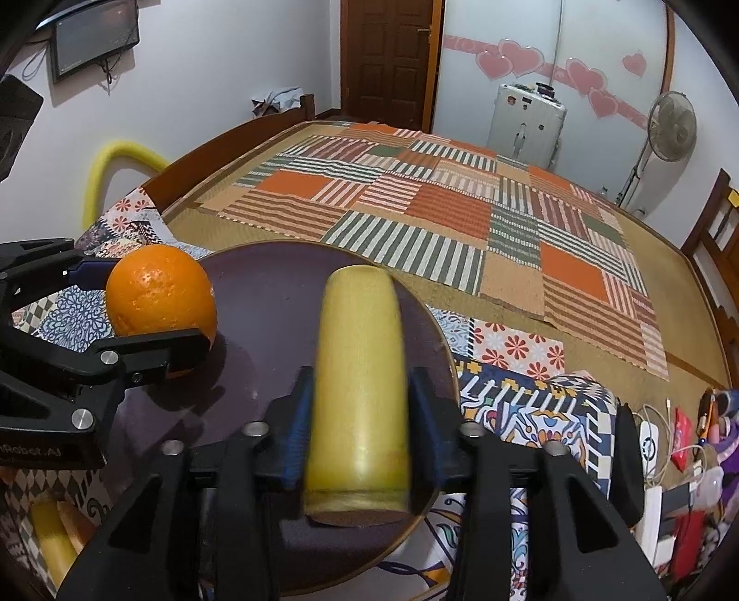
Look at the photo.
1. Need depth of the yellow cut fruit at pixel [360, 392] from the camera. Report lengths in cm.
9.4 cm.
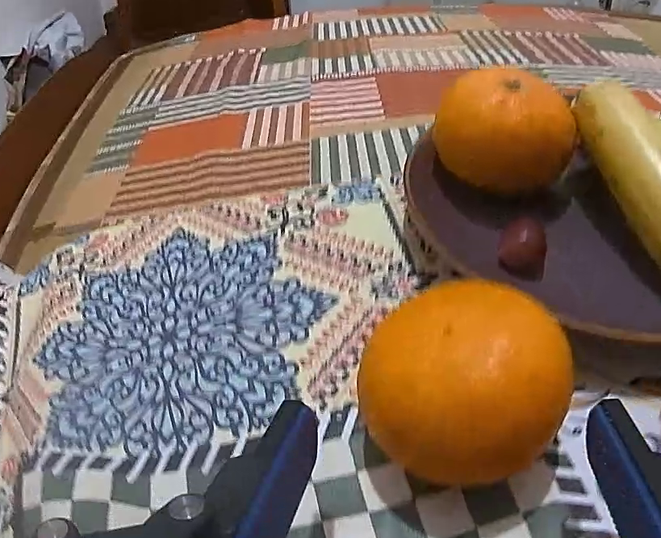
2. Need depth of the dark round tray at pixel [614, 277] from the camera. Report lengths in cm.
18.0 cm.
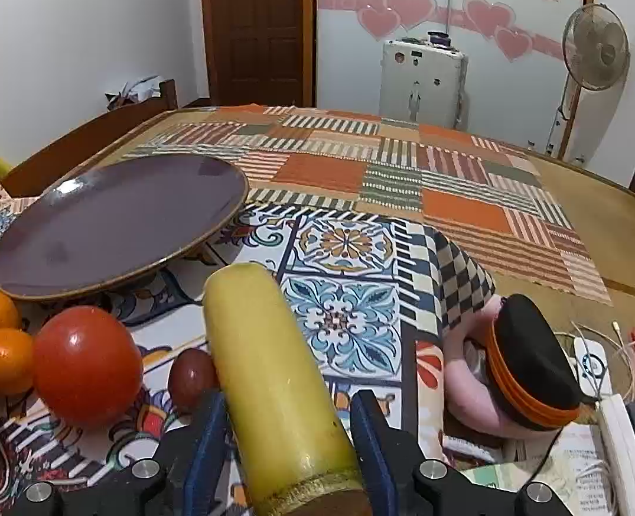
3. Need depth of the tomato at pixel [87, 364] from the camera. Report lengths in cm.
10.4 cm.
